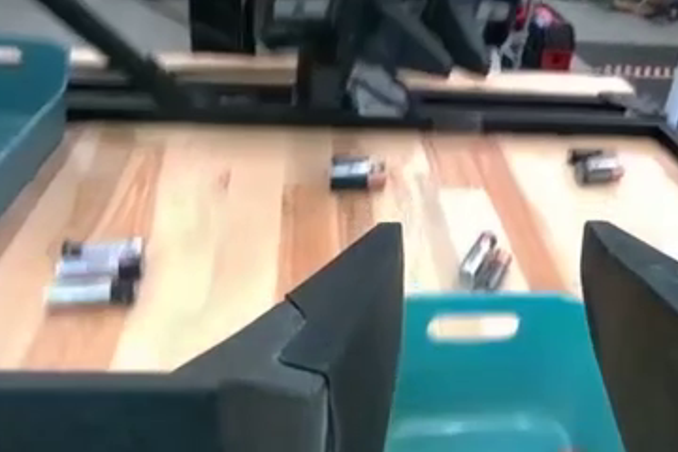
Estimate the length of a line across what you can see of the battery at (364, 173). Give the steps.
Physical size ≈ 4.7 cm
Endpoints: (330, 173), (385, 173)
Size in the image = 385 - 330 = 55 px
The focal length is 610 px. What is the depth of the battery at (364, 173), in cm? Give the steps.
Distance from the camera = focal length × physical size / size in the image = 610 × 4.7 / 55 = 52.1 cm
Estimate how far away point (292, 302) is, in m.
0.075
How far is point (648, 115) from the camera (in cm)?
69.7
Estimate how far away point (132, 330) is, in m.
0.358
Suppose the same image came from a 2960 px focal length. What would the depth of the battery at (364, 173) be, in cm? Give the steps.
Distance from the camera = focal length × physical size / size in the image = 2960 × 4.7 / 55 = 252.9 cm
